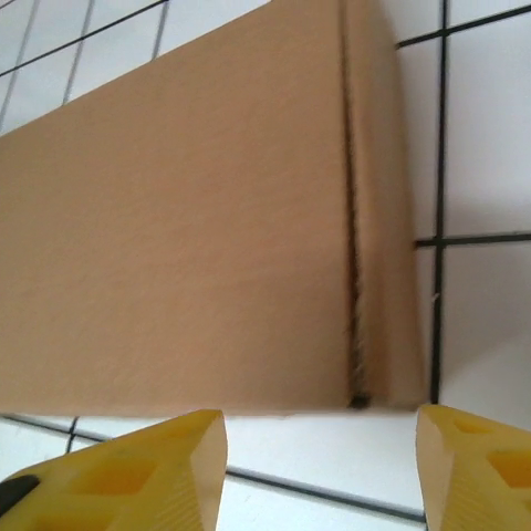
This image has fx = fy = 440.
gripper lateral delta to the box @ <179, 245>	Left 0.052 m.
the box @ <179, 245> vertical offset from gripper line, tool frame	Up 0.007 m.
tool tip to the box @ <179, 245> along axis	0.085 m.
